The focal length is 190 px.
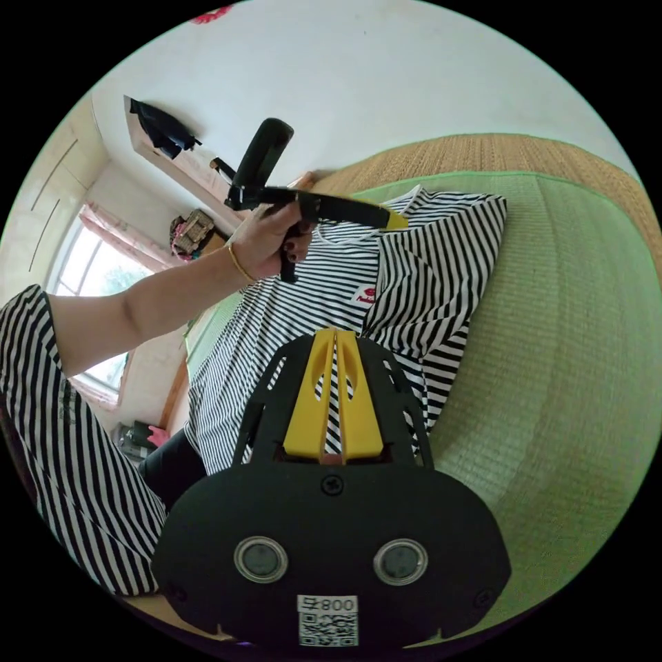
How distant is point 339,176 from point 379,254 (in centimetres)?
67.6

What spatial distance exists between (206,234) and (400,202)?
2.911m

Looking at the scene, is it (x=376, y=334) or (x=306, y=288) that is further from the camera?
(x=306, y=288)

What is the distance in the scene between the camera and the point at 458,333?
185mm

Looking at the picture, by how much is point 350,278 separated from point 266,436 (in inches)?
12.39

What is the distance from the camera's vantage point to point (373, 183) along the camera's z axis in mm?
476

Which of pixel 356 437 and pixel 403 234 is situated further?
pixel 403 234

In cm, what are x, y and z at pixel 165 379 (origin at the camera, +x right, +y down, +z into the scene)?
(-348.3, 89.6, 302.6)

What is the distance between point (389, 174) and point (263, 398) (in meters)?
0.656

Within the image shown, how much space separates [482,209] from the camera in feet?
0.673

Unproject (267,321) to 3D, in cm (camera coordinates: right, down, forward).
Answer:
(-16.4, -3.5, 45.6)

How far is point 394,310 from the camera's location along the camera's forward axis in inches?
9.89

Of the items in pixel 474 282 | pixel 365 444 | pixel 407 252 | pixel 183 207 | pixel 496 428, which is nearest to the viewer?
pixel 365 444

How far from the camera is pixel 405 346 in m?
0.221

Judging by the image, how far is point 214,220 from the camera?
214.9 centimetres

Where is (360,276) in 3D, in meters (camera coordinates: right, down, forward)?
(0.046, -0.105, 0.326)

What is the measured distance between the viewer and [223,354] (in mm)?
541

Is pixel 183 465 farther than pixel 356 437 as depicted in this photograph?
Yes

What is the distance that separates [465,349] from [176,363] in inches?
178.82

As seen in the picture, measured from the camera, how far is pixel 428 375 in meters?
0.188

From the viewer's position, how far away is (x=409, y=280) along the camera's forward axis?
10.05 inches

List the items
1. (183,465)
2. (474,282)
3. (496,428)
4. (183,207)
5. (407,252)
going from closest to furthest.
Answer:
(496,428)
(474,282)
(407,252)
(183,465)
(183,207)

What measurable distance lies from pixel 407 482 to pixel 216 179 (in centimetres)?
243.8
